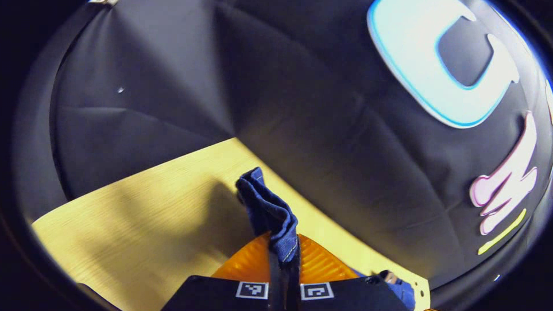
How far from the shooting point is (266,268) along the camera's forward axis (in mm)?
87

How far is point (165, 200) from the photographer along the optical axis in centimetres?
24.1

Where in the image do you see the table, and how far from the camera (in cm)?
(149, 222), 19.7 cm

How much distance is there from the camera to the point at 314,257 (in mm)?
99

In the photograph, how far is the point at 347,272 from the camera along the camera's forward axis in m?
0.08

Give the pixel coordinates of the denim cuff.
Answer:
(267, 212)

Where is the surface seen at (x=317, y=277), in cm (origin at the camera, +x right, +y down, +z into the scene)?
(2.1, 7.4, 7.6)

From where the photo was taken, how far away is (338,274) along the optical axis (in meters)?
0.08

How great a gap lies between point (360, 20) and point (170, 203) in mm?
425

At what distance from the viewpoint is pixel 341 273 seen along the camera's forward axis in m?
0.08

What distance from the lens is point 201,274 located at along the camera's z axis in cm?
18.0

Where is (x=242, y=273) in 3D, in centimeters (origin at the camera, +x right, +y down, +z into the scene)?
(-2.0, 7.4, 8.1)

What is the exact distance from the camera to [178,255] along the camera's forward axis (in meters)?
0.19
